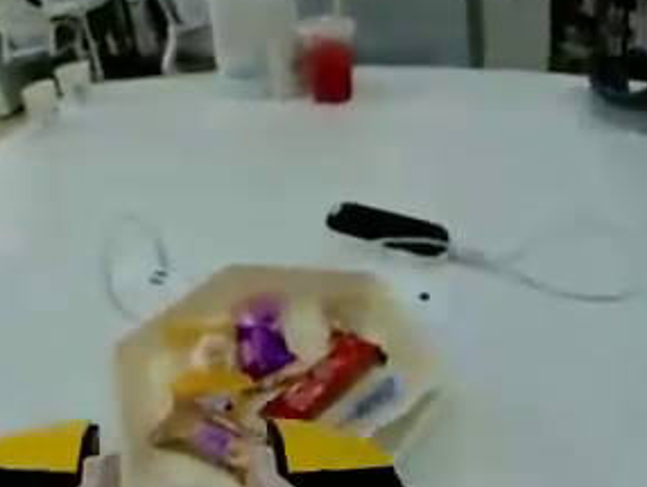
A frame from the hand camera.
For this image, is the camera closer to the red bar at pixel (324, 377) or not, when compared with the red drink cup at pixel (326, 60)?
Yes
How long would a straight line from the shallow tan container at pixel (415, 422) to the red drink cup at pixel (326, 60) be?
Approximately 0.558 metres
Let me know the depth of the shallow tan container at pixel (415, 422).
Approximately 0.263 metres
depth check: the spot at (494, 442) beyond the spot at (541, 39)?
No
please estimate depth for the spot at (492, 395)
Approximately 0.308 metres
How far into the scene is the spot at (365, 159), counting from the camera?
Approximately 0.571 metres
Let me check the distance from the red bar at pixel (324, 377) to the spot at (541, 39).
Approximately 2.644 metres
